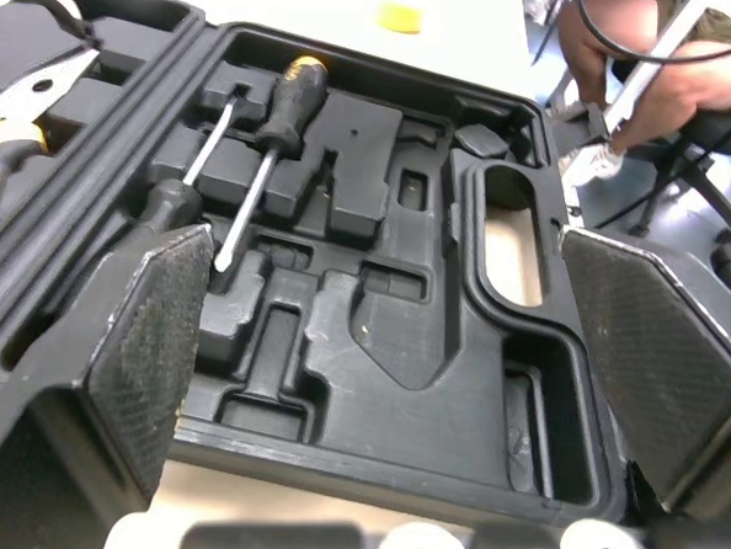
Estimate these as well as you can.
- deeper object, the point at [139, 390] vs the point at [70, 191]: The point at [70, 191]
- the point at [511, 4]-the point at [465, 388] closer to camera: The point at [465, 388]
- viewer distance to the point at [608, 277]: 3.3 inches
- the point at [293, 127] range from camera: 8.6 inches
